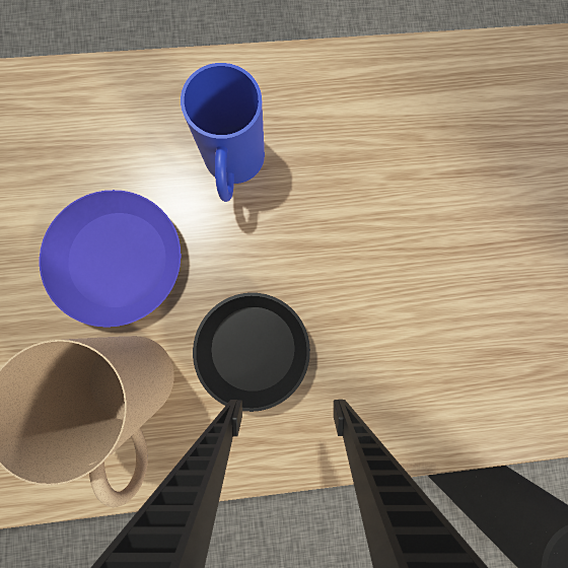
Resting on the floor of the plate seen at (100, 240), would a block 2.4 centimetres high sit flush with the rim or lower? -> no
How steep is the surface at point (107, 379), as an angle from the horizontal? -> 0°
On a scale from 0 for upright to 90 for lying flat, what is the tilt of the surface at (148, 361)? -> 2°
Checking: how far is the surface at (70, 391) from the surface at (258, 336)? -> 18.1 centimetres
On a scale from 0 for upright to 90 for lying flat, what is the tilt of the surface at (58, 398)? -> 2°
